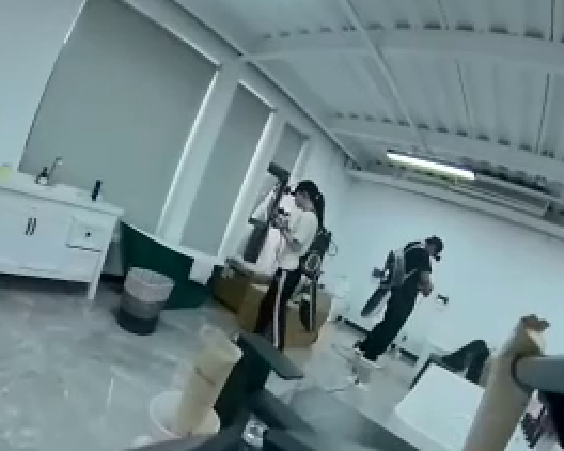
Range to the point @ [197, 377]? about 0.28 m
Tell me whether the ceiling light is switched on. Yes, it is on.
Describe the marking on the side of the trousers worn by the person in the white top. The dark trousers have a white stripe running down the side of the leg.
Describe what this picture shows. A tilted view of a bright room where two people wearing caps and backpacks stand near the far wall, with a white vanity, a dark green tub and a waste bin on the left.
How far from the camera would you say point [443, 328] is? about 4.27 m
